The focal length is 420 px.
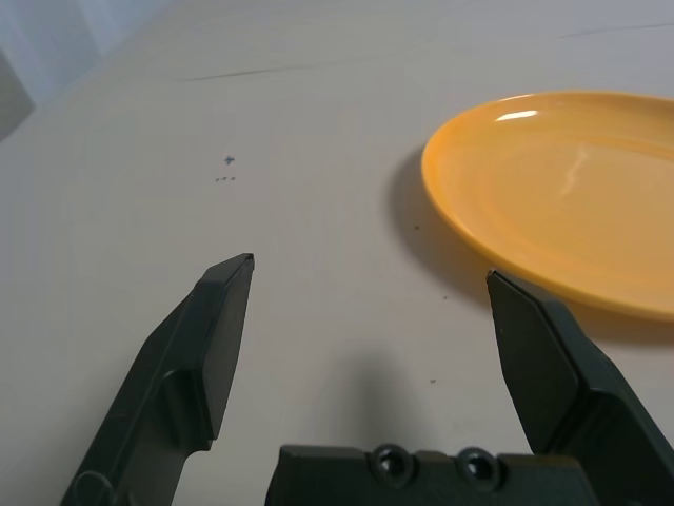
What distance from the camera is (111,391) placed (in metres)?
0.171

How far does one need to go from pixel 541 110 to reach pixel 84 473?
0.293 m

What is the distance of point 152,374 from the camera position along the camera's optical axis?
0.250 feet

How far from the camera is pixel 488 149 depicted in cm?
25.8

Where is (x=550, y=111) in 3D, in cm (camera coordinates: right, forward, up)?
(13.6, 26.4, 9.2)

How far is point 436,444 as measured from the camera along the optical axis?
13.9 centimetres

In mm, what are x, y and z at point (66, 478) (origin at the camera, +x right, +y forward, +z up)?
(-96, 146, -79)

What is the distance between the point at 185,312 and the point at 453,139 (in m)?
0.209

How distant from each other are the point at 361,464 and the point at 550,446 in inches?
2.01

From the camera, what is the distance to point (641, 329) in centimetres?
16.6

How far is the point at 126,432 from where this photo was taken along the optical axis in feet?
0.216

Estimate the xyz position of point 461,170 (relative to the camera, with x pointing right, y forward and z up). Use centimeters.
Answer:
(7.3, 24.4, 5.0)

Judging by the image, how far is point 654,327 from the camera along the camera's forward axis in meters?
0.166

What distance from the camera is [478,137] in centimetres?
26.1

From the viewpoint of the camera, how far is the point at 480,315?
0.570ft
